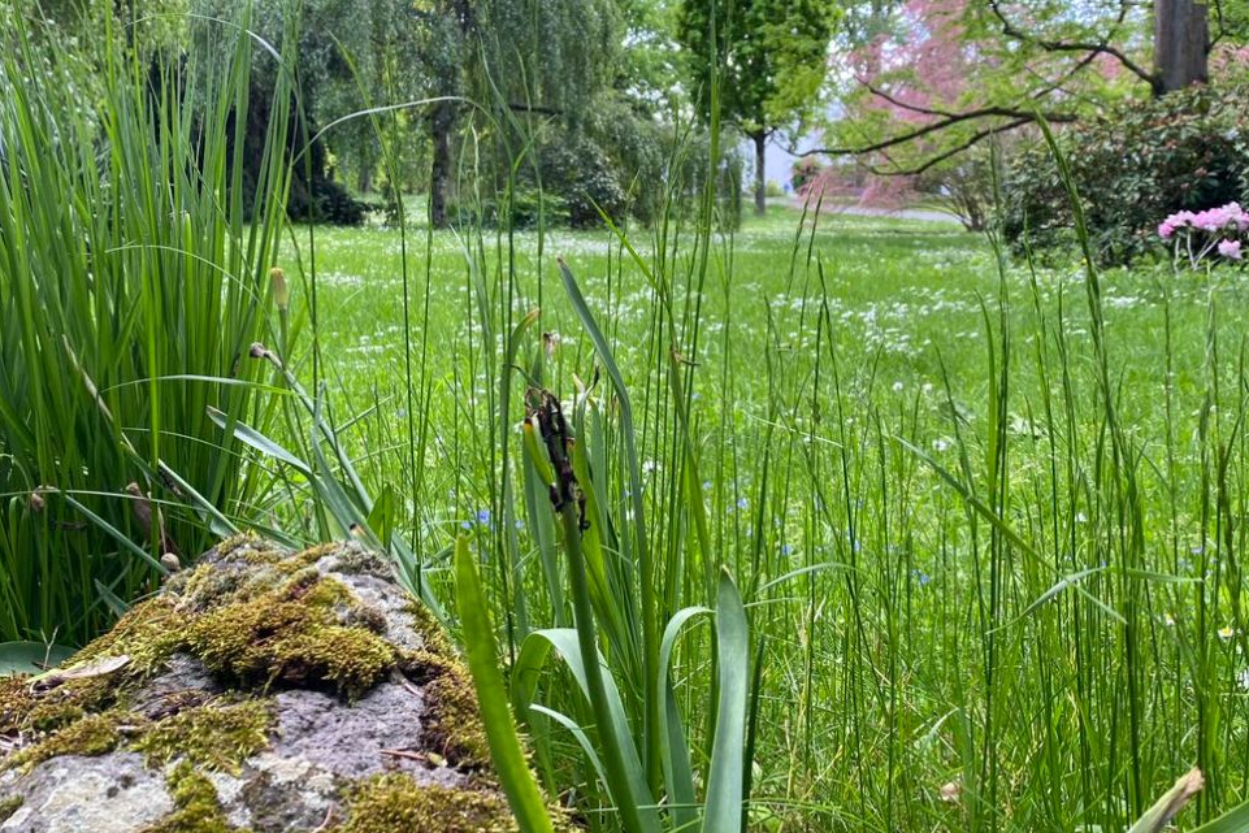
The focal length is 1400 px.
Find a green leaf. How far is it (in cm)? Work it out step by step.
Pixel: (497, 698)
Endpoints: (459, 538), (533, 832)
Size in the image = sqrt((533 - 459)**2 + (832 - 538)**2) = 303 px
True size ~ 14.4 cm
Distance from the camera = focal length * true size / size in the image = 1400 * 14.4 / 303 = 66.5 cm
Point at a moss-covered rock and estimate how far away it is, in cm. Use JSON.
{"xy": [216, 720], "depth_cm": 89.4}
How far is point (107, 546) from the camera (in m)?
1.253
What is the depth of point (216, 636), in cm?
97.6
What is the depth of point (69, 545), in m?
1.222
